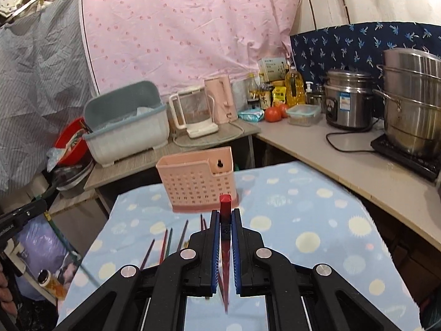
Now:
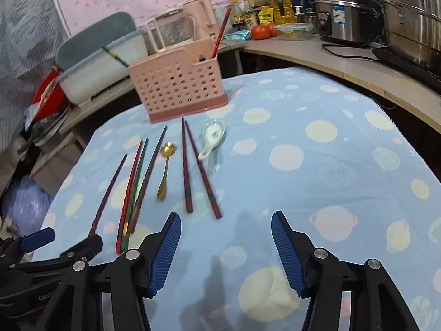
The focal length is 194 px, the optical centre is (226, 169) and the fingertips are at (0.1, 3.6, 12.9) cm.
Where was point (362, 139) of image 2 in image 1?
[338, 249]
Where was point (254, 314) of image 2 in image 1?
out of view
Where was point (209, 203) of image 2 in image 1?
[220, 294]
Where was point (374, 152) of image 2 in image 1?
[345, 260]
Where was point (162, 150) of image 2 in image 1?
[185, 244]
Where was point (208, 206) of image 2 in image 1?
[219, 296]
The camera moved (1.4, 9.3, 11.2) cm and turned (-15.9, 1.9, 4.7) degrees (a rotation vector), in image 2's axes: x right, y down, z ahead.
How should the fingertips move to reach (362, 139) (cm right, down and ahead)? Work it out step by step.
Same point in image 1: (338, 249)
Lens distortion: too large to triangulate
Depth ≈ 24.0 cm
Right of the camera ≈ 20.7 cm
Down from the camera ≈ -4.5 cm
From the fingertips = (right, down, depth) - fingertips = (20.7, -4.5, 24.0) - (0.1, 3.6, 12.9) = (20.6, -8.1, 11.1) cm
Between the fingers? no
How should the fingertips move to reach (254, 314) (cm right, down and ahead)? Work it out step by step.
Same point in image 1: out of view, so can't triangulate
Depth ≈ 12.8 cm
Right of the camera ≈ 2.4 cm
Down from the camera ≈ 12.2 cm
From the fingertips = (right, down, depth) - fingertips = (2.4, 12.2, 12.8) - (0.1, 3.6, 12.9) = (2.3, 8.6, -0.1) cm
Between the fingers? no
